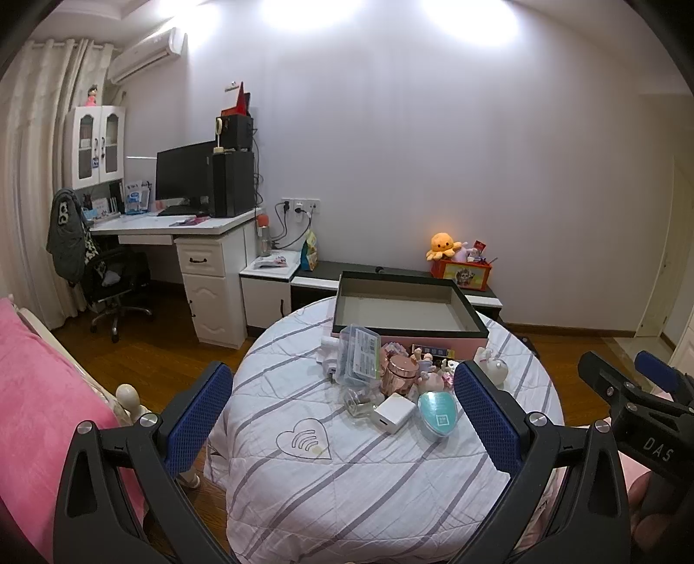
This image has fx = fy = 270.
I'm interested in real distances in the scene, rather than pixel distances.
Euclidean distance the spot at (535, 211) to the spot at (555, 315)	0.9 m
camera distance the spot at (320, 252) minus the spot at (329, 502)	1.5 m
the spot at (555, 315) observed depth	1.6 m
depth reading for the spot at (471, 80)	1.1 m
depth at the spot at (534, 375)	0.4 m
